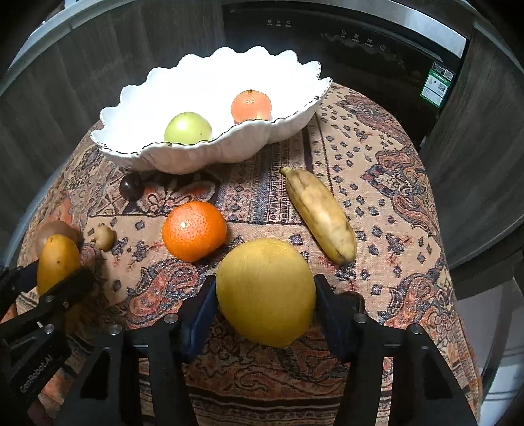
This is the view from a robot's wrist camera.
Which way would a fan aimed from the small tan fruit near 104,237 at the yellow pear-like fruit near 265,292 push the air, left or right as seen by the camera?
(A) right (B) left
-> A
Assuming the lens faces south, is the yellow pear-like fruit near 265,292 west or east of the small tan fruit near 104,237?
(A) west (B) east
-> A
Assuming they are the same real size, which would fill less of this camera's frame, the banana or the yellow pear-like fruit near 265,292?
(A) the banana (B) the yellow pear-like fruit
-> A
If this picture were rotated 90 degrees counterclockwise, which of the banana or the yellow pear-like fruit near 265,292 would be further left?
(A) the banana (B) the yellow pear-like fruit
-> A
